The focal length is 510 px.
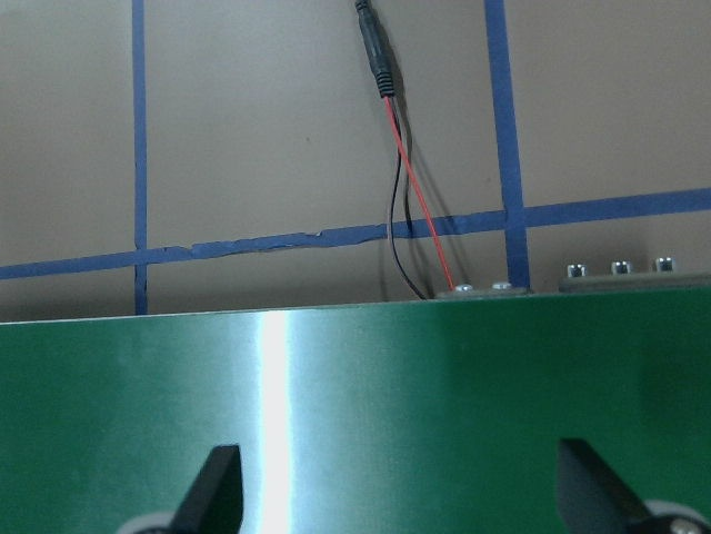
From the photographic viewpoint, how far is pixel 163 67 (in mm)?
349

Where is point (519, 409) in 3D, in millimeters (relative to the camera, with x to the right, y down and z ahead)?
(58, 52, 186)

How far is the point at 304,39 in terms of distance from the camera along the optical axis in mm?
311

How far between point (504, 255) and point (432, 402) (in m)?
0.10

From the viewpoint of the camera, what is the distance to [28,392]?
275 millimetres

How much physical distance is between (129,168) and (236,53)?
10.7 cm

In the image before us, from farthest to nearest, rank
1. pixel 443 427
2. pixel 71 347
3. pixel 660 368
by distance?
pixel 71 347
pixel 443 427
pixel 660 368

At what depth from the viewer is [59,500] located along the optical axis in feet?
0.85

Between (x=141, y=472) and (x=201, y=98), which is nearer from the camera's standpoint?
(x=141, y=472)

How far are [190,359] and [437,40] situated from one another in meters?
0.21

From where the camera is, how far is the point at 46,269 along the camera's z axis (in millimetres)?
374

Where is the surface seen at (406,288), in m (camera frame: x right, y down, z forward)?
(0.025, 0.012, 0.276)

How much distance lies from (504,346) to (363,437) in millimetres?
67

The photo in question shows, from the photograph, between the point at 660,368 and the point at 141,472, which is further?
the point at 141,472

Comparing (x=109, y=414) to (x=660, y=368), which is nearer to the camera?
(x=660, y=368)

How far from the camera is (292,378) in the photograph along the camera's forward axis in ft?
0.72

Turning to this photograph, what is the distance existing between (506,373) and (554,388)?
17 millimetres

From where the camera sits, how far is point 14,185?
39.4 centimetres

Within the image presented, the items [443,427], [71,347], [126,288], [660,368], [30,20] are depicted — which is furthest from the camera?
[30,20]

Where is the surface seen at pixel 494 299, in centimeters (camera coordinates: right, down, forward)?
(5.0, 1.2, 19.0)

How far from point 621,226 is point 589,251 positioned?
1.8 cm

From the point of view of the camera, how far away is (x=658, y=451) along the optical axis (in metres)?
0.17

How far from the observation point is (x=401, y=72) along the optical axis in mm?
286
